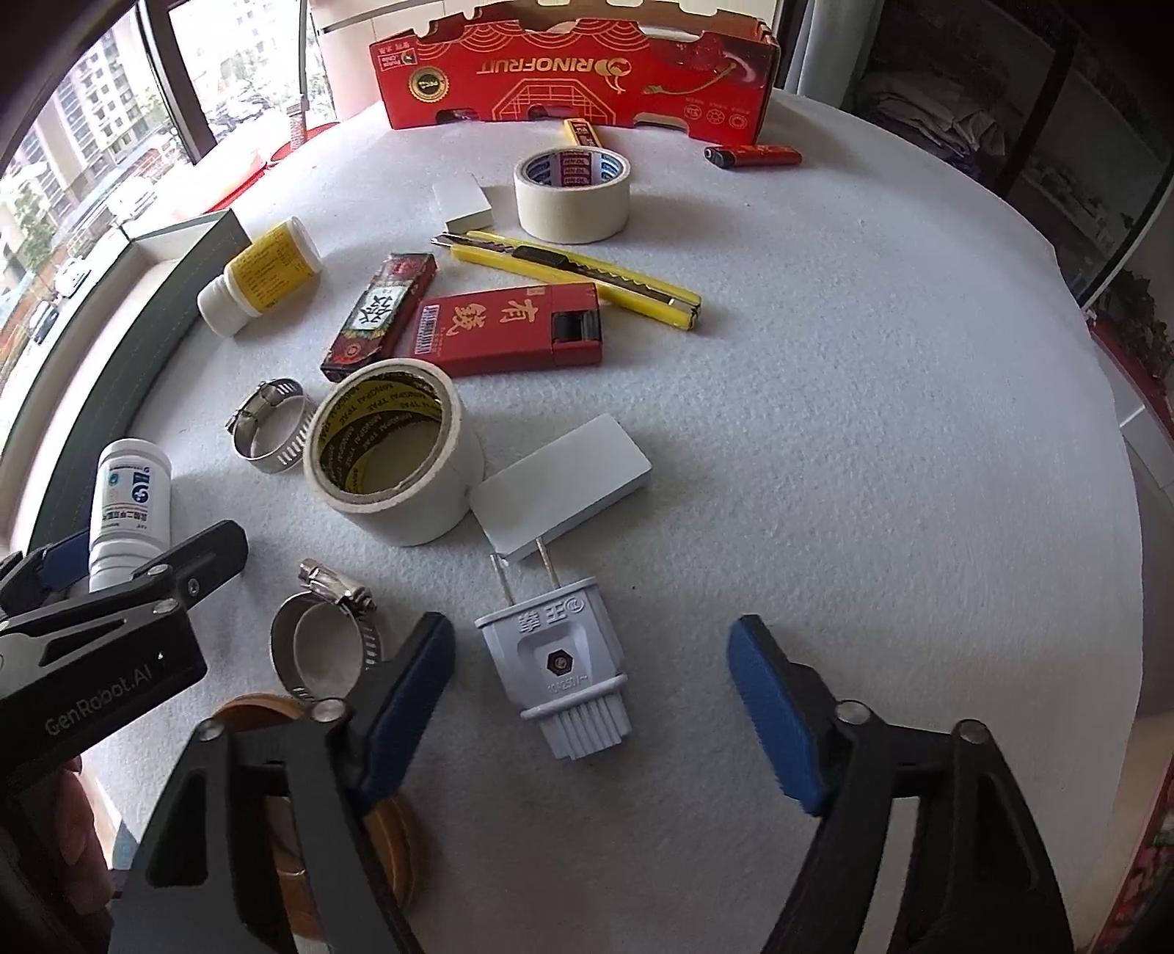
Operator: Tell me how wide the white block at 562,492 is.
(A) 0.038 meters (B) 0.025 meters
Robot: B
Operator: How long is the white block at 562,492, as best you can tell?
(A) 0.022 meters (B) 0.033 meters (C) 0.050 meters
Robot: C
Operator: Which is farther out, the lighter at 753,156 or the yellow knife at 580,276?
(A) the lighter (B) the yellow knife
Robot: A
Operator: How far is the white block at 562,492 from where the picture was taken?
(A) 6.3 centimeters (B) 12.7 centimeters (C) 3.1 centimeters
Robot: B
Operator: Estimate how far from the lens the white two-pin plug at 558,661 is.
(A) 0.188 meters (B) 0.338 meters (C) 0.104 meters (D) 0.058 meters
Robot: C
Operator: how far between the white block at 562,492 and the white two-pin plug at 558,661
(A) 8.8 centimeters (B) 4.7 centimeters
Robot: B
